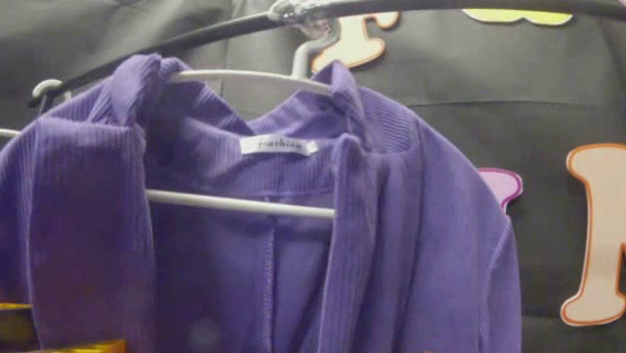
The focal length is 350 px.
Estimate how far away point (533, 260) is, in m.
0.439
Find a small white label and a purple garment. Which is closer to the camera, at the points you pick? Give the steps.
Small white label: at (266, 143), depth ≈ 21.6 cm
Purple garment: at (197, 298), depth ≈ 19.3 cm
Comparison: 19.3 < 21.6
Closer: purple garment
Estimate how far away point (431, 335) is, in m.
0.227
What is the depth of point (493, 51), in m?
0.523
